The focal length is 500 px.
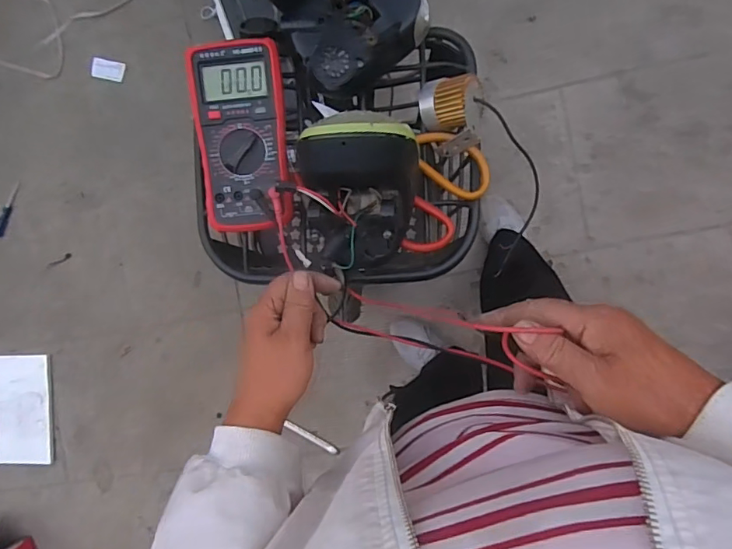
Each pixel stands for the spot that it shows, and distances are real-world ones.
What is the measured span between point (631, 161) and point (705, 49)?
1.024 ft

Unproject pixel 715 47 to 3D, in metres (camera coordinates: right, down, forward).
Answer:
(0.821, -0.536, 1.229)

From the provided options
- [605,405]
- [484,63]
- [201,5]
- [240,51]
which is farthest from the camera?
[201,5]

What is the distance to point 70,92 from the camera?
1374mm

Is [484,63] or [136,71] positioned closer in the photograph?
[484,63]

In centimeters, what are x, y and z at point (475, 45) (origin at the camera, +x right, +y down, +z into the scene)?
(26.7, -56.4, 124.7)

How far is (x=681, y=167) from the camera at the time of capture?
1224mm

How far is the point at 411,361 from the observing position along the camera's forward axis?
127.5 cm

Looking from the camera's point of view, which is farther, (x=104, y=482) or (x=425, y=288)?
(x=104, y=482)

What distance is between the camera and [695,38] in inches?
48.56

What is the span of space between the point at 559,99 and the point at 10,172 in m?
1.52

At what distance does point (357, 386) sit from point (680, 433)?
105.3 cm

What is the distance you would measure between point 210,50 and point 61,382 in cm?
126.5

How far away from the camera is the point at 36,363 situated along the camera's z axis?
1.37 m

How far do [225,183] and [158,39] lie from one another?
3.689ft

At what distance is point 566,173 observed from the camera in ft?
4.07

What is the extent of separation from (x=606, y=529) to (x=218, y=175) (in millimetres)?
434

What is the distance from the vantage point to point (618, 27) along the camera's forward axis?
124.3 cm

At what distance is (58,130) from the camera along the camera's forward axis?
4.546 feet

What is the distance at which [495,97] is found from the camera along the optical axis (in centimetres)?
123.3

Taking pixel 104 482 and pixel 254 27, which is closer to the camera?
pixel 254 27

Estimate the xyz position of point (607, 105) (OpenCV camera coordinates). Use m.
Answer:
(0.573, -0.404, 1.226)

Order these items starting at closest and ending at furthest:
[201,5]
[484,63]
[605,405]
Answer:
1. [605,405]
2. [484,63]
3. [201,5]
